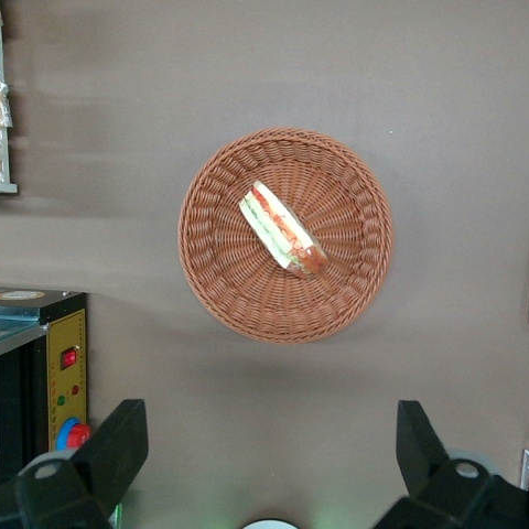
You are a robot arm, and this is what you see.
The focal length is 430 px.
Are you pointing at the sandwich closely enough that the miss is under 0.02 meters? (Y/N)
N
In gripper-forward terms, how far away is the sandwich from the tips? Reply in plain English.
The axial distance from the jaws to the sandwich is 0.377 meters.
